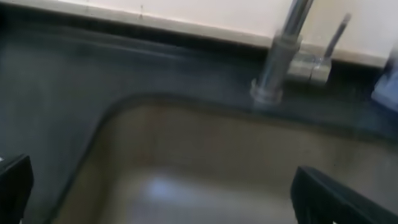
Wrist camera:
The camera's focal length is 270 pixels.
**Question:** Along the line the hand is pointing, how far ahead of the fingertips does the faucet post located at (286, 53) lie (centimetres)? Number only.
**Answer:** 25.8

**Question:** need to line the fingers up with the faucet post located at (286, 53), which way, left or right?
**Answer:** right

